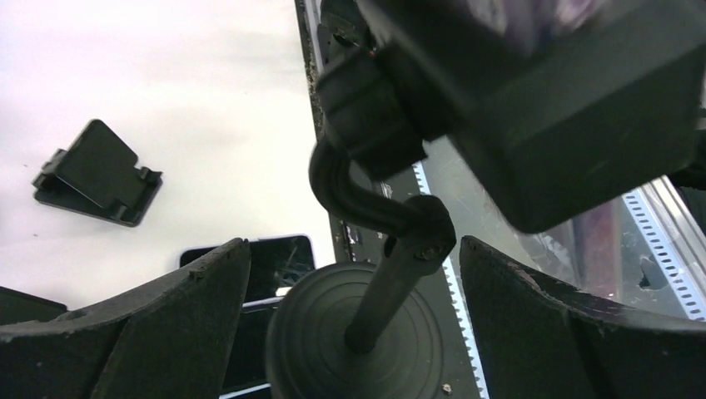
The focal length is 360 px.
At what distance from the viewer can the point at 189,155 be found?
46.0 centimetres

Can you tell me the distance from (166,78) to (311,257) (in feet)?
1.098

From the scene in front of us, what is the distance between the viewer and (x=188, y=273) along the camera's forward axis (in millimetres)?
102

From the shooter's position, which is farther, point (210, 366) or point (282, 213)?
point (282, 213)

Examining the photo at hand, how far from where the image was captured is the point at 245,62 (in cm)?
55.0

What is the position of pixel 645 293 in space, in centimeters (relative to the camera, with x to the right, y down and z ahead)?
(40.6, 13.1, 50.4)

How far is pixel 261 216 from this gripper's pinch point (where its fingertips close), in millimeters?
317

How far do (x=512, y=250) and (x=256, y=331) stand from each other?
1.132 feet

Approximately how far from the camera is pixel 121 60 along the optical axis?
50.7 cm

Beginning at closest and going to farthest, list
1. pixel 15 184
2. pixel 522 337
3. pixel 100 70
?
pixel 522 337 < pixel 15 184 < pixel 100 70

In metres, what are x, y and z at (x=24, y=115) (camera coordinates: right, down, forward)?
(-0.412, -0.105, 0.440)

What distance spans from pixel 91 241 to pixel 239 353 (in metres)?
0.207

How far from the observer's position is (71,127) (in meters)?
0.445

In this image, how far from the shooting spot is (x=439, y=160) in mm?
538

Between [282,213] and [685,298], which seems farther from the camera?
[685,298]

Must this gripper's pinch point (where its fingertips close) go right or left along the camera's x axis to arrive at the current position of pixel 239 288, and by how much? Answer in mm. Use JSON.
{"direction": "left", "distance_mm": 43}

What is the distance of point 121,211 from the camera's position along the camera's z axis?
393 millimetres

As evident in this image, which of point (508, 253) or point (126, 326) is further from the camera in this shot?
point (508, 253)

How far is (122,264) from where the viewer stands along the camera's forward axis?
0.386m

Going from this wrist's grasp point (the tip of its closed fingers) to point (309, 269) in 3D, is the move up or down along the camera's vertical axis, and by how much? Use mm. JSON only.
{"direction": "down", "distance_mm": 61}

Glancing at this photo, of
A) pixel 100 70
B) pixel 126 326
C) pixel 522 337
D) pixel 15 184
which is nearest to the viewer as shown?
pixel 126 326

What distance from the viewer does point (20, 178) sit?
15.95 inches

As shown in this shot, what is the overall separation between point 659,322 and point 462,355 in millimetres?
387

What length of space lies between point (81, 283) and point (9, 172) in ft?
0.539

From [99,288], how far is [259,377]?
19.1 cm

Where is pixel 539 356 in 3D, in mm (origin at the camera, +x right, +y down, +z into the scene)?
(42, 36, 83)

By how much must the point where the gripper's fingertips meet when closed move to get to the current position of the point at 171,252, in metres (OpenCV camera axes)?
(-0.209, 0.039, 0.253)
